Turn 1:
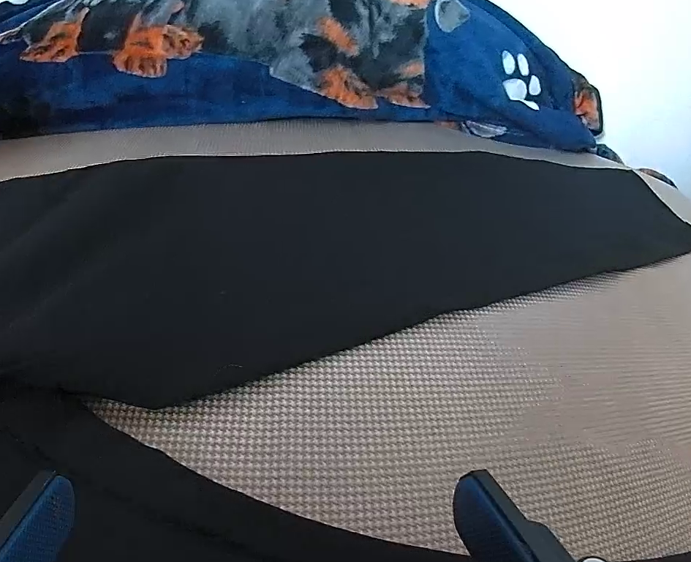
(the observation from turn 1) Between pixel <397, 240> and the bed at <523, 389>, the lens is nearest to the bed at <523, 389>.
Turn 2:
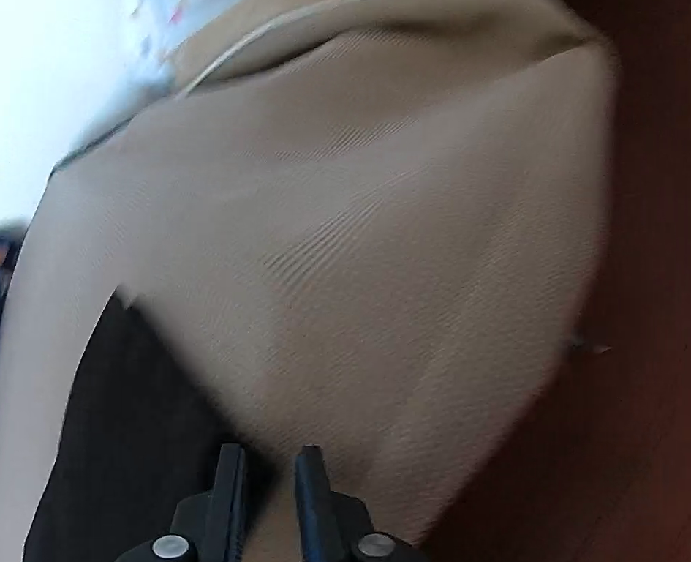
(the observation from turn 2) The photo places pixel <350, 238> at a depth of 5.9 inches.
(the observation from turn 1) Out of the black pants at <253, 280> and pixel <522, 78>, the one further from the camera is pixel <522, 78>.
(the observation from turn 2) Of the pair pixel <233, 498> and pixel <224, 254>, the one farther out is pixel <224, 254>.
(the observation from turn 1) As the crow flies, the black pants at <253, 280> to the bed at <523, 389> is 6.2 inches.
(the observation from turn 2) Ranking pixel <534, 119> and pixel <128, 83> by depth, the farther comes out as pixel <128, 83>.
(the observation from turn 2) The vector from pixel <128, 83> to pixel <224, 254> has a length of 24.6 inches.
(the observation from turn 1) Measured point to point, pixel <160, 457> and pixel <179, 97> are 12.8 inches apart.
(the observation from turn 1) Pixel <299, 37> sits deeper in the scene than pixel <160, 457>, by 7.8 inches.
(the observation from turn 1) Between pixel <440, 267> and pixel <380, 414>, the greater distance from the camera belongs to pixel <440, 267>.
